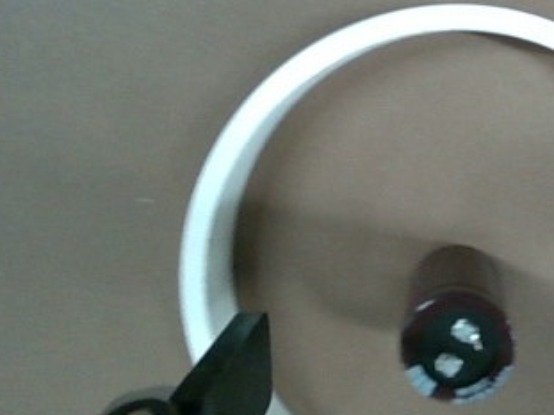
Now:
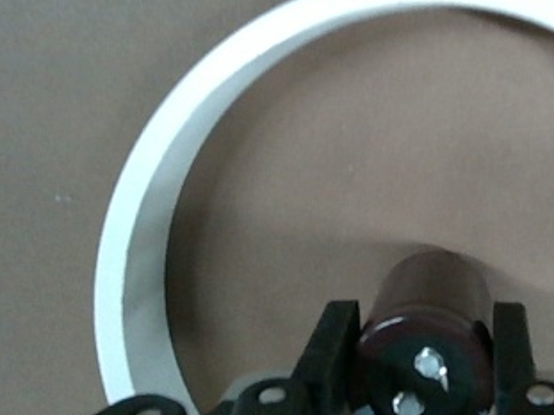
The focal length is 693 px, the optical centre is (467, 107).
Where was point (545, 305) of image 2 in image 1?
[549, 276]
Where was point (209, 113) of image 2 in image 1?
[268, 126]
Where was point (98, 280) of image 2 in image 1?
[184, 266]
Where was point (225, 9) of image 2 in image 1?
[274, 38]
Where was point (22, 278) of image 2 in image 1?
[112, 268]
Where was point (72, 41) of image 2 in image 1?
[148, 69]
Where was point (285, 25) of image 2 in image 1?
[330, 53]
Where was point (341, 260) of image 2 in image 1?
[378, 245]
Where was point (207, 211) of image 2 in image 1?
[265, 207]
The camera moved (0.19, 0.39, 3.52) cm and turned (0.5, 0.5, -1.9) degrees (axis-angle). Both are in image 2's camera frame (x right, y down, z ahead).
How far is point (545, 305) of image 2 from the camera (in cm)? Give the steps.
Same point in image 1: (549, 276)
Lens distortion: small
Corrected for the turn = (549, 276) rotated by (-0.5, -0.5, 1.9) degrees = (537, 285)
Parallax in y = 285 - 305 = -20 px
Pixels from centre = 285 - 107 = 178 px
Depth = (focal length × move down - pixels from centre × move ahead) / parallax = (693 × 0.39 - 178 × 3.52) / (-20) = (270.27 - 626.56) / (-20) = -356.29 / (-20) = 17.8 cm
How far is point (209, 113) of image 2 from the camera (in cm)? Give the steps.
Same point in image 1: (268, 126)
Lens distortion: small
Corrected for the turn = (268, 126) rotated by (-0.5, -0.5, 1.9) degrees = (261, 125)
Parallax in x = 261 - 209 = 52 px
Pixels from centre = 261 - 467 = -206 px
Depth = (focal length × move right - pixels from centre × move ahead) / parallax = (693 × 0.19 - (-206) × 3.52) / 52 = (131.67 - (-725.12)) / 52 = 856.79 / 52 = 16.5 cm
